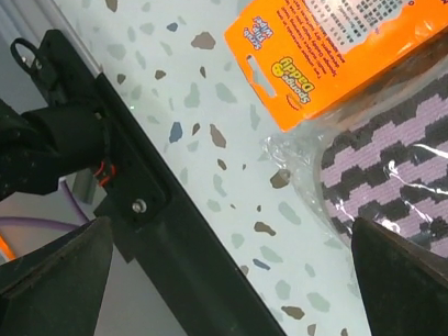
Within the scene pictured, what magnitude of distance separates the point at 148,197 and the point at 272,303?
144mm

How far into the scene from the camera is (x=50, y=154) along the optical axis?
0.342m

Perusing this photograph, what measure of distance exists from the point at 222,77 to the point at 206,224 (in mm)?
129

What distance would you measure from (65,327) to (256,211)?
9.46 inches

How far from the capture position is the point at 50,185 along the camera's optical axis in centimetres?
35.2

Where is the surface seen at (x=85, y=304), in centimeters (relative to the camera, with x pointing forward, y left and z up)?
(12.2, 3.9, -3.9)

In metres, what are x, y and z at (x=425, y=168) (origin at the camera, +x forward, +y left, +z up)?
(0.197, -0.093, 0.000)

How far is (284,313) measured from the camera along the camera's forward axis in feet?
1.159

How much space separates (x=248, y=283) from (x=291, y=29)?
0.223m

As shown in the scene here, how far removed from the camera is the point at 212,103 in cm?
33.3

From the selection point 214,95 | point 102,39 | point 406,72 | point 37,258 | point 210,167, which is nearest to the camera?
point 37,258

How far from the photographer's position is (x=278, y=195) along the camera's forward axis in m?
0.321

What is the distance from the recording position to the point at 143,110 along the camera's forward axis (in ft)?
1.251

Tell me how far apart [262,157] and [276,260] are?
85 mm

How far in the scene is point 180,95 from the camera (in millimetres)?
350

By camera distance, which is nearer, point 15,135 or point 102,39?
point 15,135

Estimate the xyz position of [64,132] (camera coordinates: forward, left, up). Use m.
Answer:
(0.359, 0.132, 0.029)

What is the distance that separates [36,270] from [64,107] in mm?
307

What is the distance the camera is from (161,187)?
38.5cm

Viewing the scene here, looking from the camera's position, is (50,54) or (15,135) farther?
(50,54)

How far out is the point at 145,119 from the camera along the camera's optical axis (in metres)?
0.383

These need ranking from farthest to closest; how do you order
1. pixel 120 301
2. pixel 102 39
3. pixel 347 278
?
pixel 120 301
pixel 102 39
pixel 347 278

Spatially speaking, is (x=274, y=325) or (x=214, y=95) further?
(x=274, y=325)
